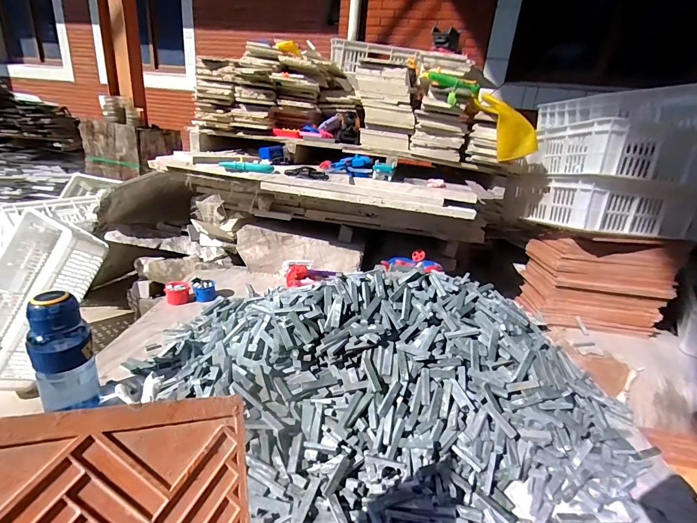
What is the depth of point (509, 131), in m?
0.973
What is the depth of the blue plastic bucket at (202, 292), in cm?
111.8
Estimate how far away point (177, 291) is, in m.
1.058
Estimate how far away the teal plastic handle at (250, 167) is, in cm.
106.9
